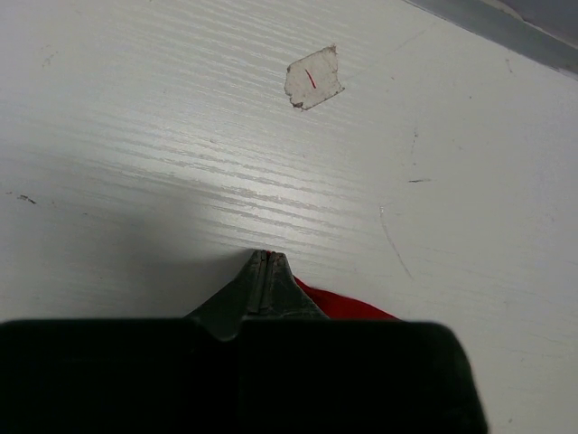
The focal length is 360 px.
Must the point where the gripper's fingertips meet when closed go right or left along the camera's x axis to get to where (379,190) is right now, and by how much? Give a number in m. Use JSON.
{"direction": "right", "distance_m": 0.052}

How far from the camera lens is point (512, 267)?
0.628 feet

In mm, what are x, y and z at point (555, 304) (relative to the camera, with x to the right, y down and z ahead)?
(157, 48, 201)

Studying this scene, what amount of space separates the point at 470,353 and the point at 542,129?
0.423 feet

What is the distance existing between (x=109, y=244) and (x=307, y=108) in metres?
0.100

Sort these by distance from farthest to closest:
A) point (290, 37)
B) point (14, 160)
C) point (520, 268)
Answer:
point (520, 268)
point (290, 37)
point (14, 160)

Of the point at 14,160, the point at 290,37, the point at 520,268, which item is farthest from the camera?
the point at 520,268

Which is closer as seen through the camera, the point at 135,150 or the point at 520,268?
the point at 135,150

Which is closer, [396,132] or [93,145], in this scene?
[93,145]

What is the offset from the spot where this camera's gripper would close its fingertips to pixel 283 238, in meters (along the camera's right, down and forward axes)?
(0.006, -0.009, 0.006)

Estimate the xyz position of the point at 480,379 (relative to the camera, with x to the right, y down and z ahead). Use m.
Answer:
(0.106, 0.085, 0.188)

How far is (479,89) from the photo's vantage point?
182 millimetres

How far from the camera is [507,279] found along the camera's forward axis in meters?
0.190

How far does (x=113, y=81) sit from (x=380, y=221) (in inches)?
5.04

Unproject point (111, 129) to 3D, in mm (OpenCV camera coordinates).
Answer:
(-66, -35, 135)

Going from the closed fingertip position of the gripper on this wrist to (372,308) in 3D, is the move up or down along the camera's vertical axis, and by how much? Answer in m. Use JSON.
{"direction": "down", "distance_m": 0.025}

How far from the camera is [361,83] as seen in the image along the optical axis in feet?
0.536

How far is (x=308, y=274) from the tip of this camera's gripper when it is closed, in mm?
21

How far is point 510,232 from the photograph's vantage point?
0.190 meters

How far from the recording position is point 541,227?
0.643 ft

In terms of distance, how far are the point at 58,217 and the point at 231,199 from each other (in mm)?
65

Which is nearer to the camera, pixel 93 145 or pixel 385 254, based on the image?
pixel 93 145

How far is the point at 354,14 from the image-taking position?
16.1 cm

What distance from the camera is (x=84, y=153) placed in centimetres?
13.3

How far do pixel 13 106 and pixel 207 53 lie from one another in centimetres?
7.4

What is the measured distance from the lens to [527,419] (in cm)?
19.8

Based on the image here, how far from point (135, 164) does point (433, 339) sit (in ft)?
0.430
